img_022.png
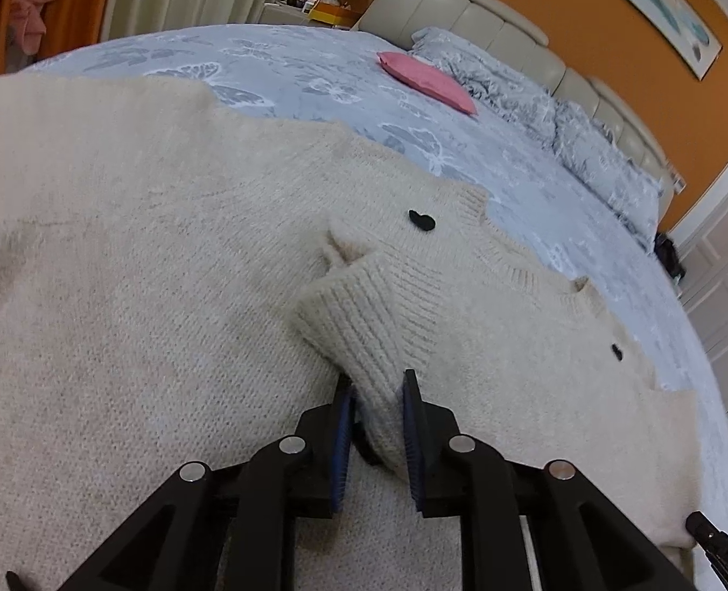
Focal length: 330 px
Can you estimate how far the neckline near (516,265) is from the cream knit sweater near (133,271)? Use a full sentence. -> Taking depth into account, the cream knit sweater near (133,271) and the neckline near (516,265) are 9.3 in apart.
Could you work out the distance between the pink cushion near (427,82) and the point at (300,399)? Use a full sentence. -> The vector from the pink cushion near (427,82) to the point at (300,399) has a length of 26.5 in.
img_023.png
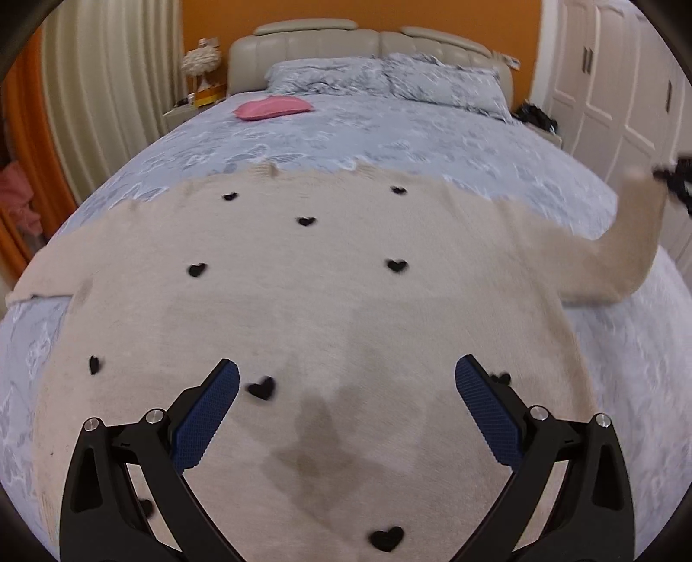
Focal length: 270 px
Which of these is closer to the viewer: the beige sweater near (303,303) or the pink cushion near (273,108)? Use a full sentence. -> Measured from the camera, the closer of the beige sweater near (303,303) and the pink cushion near (273,108) is the beige sweater.
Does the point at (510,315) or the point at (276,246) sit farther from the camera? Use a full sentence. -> When the point at (510,315) and the point at (276,246) are compared by camera distance, the farther is the point at (276,246).
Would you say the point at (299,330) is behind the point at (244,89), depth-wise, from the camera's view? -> No.
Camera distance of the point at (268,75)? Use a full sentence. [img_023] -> The image puts the point at (268,75) at a depth of 44.2 in.
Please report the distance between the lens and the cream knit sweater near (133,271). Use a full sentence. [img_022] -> The cream knit sweater near (133,271) is at a depth of 4.1 in.
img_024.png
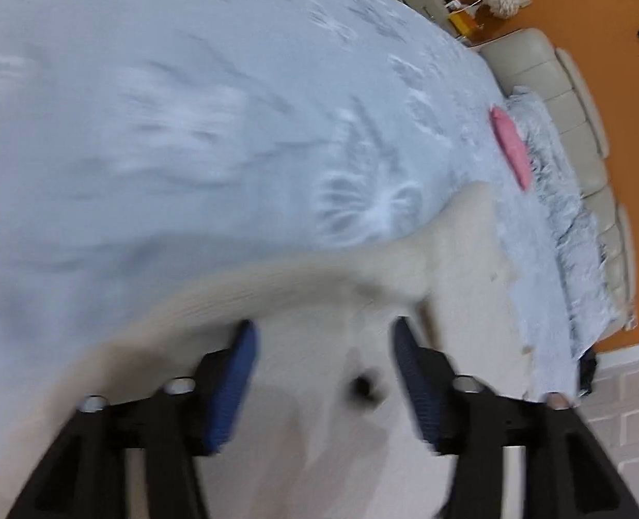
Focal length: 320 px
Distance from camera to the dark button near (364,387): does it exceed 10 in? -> No.
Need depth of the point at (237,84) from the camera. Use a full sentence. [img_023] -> From the lens, the point at (237,84) is about 47.6 in away.
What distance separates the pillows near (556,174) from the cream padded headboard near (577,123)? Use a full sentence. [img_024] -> The distance separating the pillows near (556,174) and the cream padded headboard near (577,123) is roughly 17.3 in.
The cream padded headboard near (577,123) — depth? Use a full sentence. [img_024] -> The camera is separated from the cream padded headboard near (577,123) by 43.2 in.
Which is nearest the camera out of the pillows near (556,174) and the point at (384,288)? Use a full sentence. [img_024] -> Checking the pillows near (556,174) against the point at (384,288), the one with less depth is the point at (384,288).
